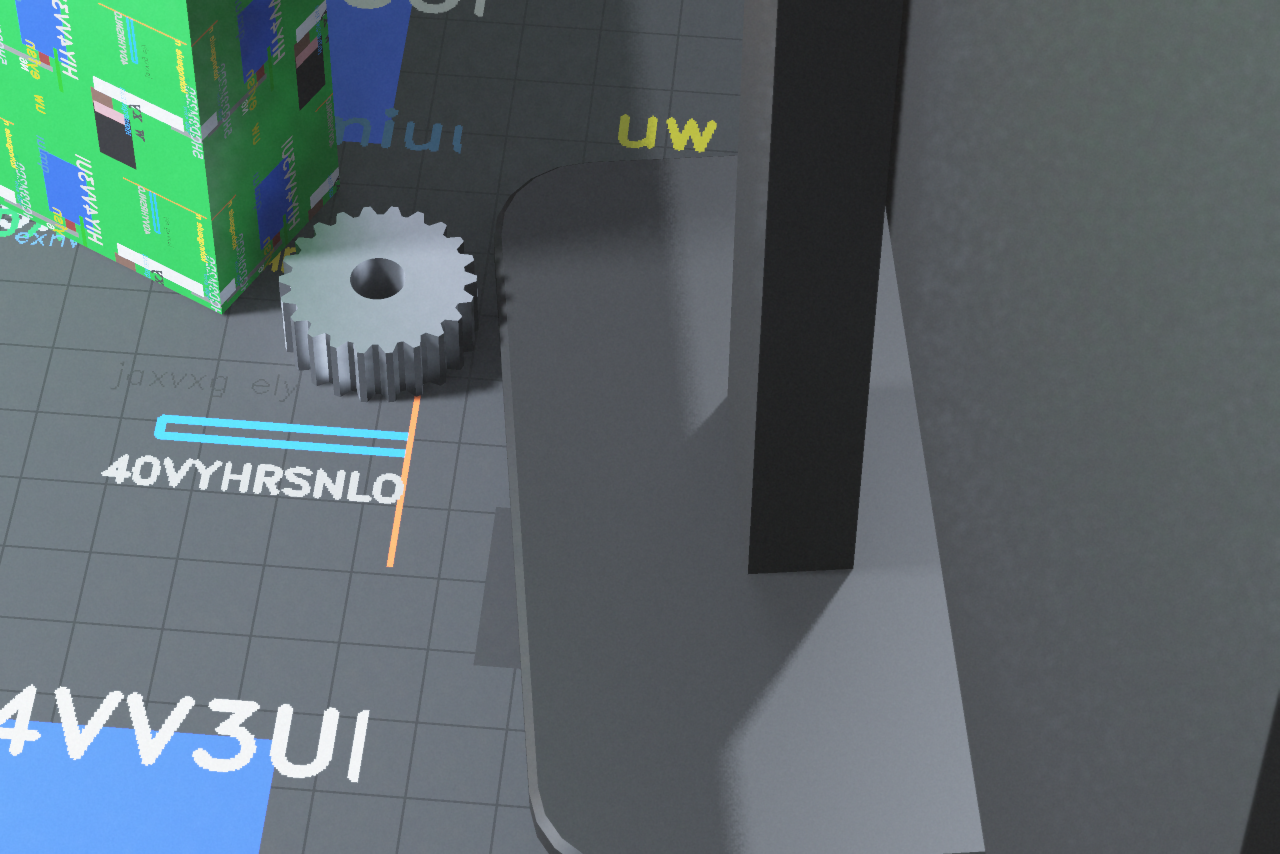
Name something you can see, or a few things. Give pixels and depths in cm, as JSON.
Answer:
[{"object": "gear", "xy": [379, 304], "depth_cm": 92.5}]

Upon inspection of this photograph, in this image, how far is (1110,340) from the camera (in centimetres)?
54.2

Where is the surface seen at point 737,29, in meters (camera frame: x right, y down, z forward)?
(0.026, -0.107, 1.014)

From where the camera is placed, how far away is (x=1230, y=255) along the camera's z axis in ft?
1.502

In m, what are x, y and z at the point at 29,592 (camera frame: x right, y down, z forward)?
(-0.145, 0.039, 0.891)

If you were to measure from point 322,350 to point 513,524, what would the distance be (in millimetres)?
70

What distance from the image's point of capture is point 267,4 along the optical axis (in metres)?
0.897

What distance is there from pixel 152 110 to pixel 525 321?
10.7cm

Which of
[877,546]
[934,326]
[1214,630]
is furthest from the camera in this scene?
[877,546]

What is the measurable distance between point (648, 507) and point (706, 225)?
93 millimetres

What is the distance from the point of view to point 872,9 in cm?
74.4

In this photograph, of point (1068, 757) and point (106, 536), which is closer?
point (1068, 757)

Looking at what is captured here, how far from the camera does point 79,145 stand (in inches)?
36.59

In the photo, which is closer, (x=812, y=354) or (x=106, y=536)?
(x=812, y=354)

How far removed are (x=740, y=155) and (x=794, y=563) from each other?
10.1 centimetres

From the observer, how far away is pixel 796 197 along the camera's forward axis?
0.785 meters

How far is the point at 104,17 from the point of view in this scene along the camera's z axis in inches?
34.85

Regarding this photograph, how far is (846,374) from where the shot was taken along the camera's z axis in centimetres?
83.0
